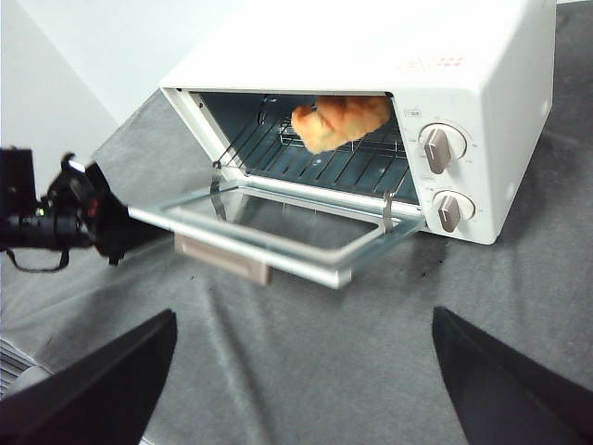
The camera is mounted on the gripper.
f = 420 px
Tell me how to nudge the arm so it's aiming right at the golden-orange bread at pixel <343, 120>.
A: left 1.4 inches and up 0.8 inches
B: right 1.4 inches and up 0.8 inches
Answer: B
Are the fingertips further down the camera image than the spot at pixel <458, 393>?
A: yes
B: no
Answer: B
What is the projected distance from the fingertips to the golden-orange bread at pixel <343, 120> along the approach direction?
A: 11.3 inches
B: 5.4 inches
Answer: A
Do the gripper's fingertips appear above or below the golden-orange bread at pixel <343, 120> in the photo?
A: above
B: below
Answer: B
